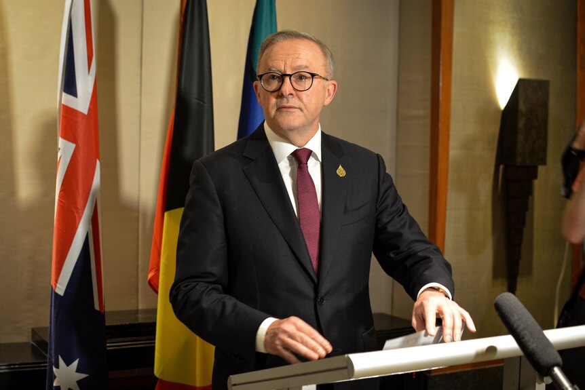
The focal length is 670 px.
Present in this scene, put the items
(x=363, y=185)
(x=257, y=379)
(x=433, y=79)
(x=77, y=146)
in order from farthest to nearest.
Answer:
(x=433, y=79) → (x=77, y=146) → (x=363, y=185) → (x=257, y=379)

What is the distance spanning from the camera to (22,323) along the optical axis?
3344 millimetres

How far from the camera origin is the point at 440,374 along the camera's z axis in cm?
386

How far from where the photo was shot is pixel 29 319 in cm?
336

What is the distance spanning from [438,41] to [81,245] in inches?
94.5

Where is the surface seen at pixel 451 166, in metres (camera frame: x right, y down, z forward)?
(0.97, -0.17, 4.09)

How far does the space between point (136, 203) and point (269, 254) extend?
1.86m

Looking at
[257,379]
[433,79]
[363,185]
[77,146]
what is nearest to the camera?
[257,379]

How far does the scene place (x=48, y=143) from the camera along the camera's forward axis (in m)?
3.35

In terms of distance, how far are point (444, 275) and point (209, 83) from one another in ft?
5.08

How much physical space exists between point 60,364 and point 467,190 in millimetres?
2596

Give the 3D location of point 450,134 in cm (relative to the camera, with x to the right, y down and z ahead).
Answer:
(96, -37, 406)

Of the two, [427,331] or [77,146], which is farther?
[77,146]

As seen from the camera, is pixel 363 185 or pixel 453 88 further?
pixel 453 88

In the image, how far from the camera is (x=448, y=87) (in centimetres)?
398

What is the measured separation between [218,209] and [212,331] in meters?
0.39

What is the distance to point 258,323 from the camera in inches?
63.1

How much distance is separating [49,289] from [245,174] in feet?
6.06

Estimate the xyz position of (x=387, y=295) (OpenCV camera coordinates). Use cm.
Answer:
(62, 66, 441)

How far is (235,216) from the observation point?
1.93 meters

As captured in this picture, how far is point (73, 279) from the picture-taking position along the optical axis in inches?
107

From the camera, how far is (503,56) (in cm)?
421

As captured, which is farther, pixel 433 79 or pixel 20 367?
pixel 433 79
